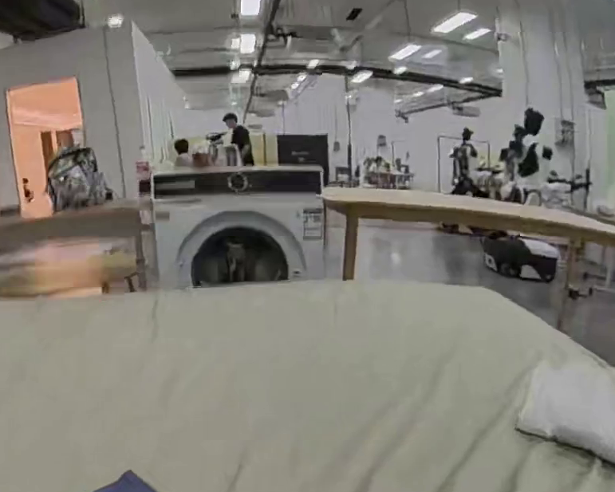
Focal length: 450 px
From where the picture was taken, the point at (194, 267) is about 63.4 in away.
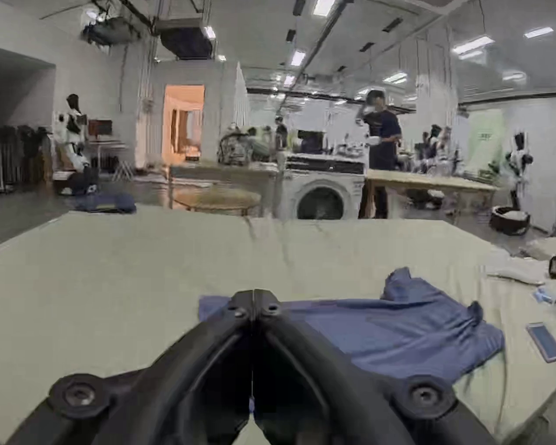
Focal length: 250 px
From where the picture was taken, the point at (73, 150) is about 107.1 in away.
